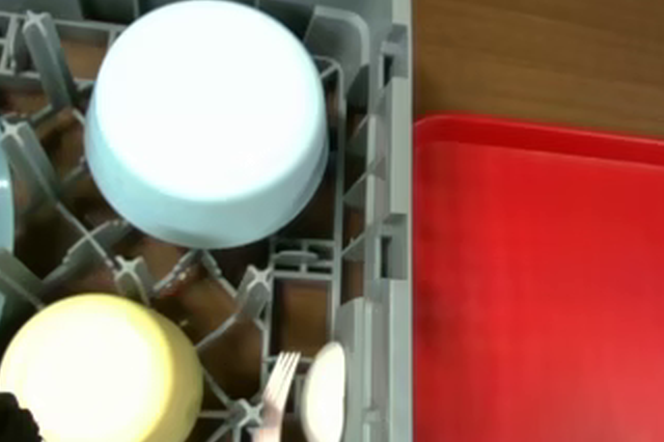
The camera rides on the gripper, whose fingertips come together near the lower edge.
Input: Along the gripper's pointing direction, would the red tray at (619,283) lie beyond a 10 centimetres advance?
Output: Yes.
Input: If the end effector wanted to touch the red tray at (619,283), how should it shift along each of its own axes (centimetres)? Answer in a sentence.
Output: It's 15.9 centimetres to the right, 16.0 centimetres down and 27.4 centimetres forward in the gripper's frame.
